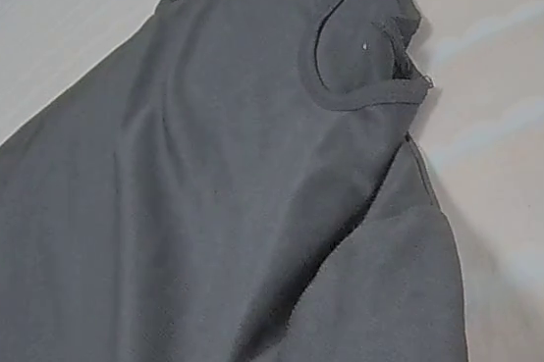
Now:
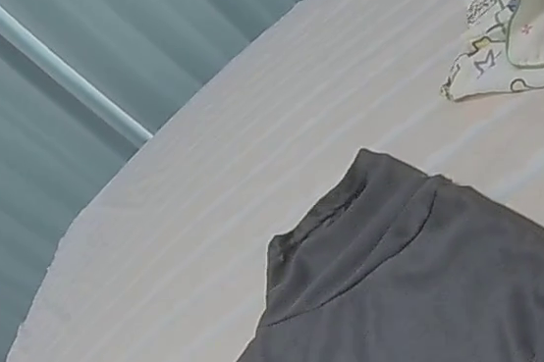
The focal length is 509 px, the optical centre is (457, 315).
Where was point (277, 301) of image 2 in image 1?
out of view
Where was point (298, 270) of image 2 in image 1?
out of view
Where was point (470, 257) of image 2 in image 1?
out of view
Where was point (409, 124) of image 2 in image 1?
out of view
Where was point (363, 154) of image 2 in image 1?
out of view
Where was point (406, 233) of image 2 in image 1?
out of view
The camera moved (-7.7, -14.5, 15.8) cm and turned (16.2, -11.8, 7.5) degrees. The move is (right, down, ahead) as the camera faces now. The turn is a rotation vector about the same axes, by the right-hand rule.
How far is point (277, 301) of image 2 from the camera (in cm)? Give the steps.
Same point in image 1: out of view, so can't triangulate
Depth ~ 37.0 cm
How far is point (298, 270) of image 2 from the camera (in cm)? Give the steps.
Same point in image 1: out of view, so can't triangulate
Depth ~ 37.3 cm
